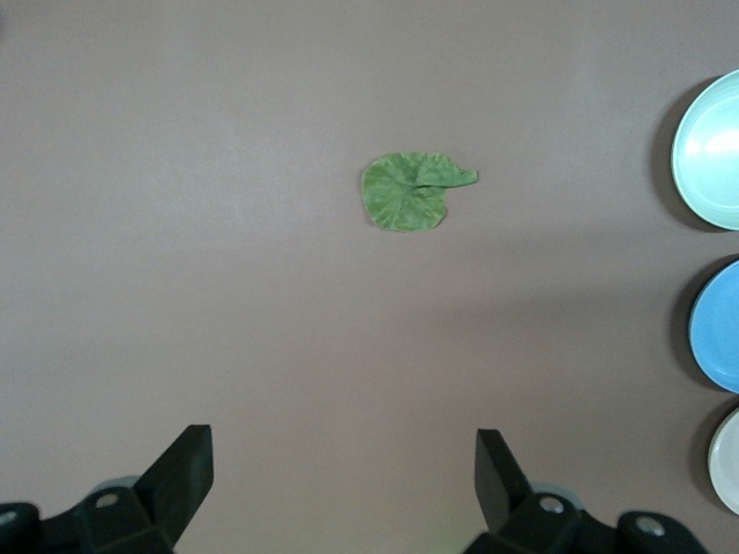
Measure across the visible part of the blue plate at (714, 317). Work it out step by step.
Actual size ≈ 14.2 cm
Edges: (714, 277), (714, 381)
Apparent size = 381 − 277 = 104 px
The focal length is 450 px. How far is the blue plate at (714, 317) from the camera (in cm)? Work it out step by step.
Distance from the camera = focal length × actual size ÷ apparent size = 450 × 14.2 ÷ 104 = 61.4 cm
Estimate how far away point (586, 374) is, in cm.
62.7
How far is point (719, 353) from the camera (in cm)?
60.4
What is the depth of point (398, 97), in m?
0.577
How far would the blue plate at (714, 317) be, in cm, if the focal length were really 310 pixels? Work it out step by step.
Distance from the camera = focal length × actual size ÷ apparent size = 310 × 14.2 ÷ 104 = 42.3 cm
